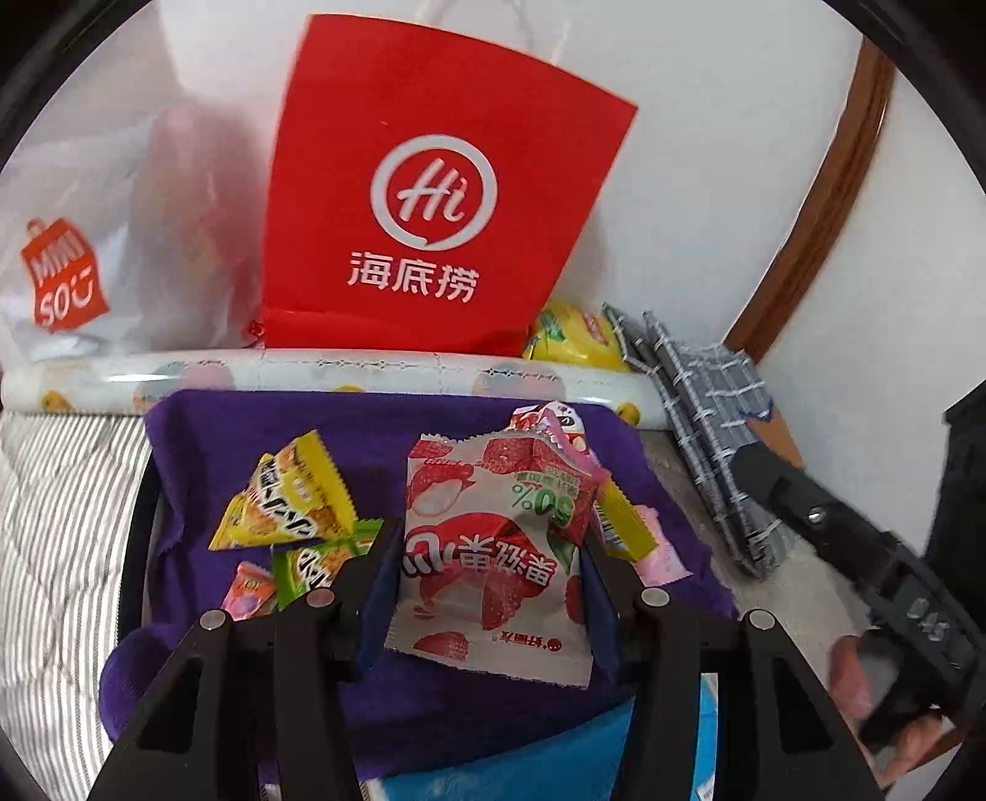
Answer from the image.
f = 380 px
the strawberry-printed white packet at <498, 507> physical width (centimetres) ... 5
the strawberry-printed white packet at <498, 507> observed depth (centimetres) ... 10
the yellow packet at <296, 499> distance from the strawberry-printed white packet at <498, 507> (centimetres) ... 10
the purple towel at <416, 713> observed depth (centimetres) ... 13
